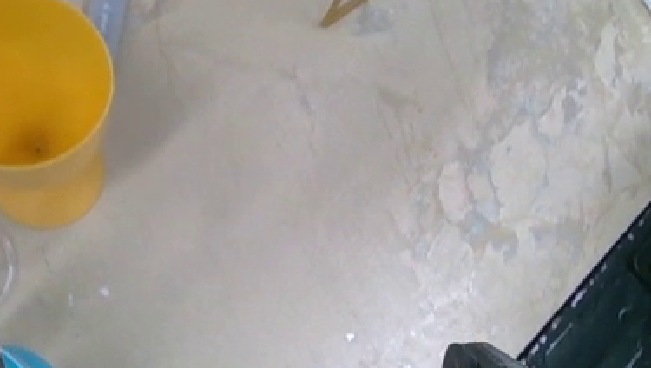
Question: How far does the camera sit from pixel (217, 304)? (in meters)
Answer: 0.483

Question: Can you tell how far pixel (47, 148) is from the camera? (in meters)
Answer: 0.424

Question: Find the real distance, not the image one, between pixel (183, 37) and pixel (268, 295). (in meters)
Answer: 0.186

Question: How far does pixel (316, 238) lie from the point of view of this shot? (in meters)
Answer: 0.511

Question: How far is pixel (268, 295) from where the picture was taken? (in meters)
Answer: 0.493

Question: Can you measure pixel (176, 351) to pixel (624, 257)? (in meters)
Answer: 0.340

